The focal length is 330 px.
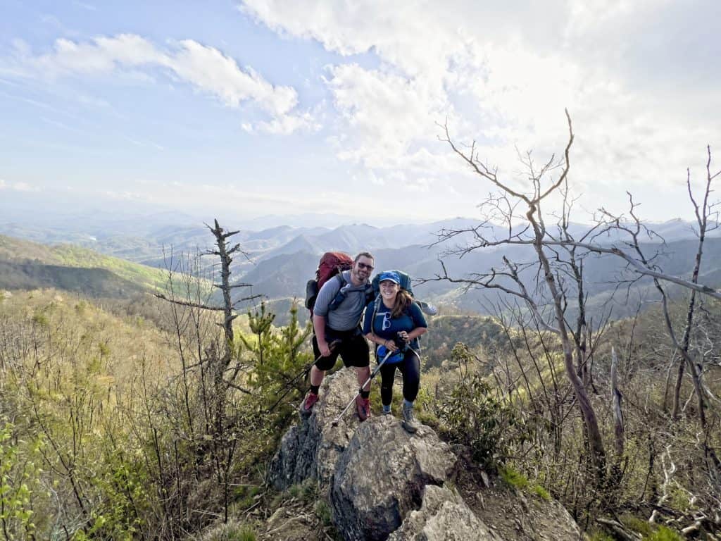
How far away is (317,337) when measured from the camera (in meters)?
4.70

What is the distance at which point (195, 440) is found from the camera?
4316mm

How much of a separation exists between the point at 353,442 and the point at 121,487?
2944mm

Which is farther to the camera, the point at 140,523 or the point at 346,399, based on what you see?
the point at 346,399

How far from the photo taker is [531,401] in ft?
21.8

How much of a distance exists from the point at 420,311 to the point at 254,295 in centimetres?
616

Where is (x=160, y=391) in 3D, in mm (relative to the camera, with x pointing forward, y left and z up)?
(5184, 3165, -1908)

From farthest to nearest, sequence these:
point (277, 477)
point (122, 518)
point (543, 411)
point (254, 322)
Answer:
point (543, 411), point (254, 322), point (277, 477), point (122, 518)

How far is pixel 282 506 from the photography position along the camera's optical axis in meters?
4.43

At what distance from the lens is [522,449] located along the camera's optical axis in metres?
5.23

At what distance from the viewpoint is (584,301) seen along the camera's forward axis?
721cm

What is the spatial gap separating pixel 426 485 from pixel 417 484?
131 millimetres

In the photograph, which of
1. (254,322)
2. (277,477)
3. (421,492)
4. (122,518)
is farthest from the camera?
(254,322)

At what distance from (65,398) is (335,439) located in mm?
4534

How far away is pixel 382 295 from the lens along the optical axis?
4.51 meters

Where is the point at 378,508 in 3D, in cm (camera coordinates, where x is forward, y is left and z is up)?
(345, -19, -250)

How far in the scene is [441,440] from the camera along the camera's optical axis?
4625mm

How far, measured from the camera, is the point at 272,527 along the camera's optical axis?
3996 mm

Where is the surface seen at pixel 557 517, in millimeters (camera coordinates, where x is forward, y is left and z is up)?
(3998, -2398, -3007)

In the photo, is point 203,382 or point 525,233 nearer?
point 203,382

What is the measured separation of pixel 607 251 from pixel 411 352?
11.4ft

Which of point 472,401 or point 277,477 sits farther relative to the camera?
point 277,477

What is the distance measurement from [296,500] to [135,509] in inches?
75.8
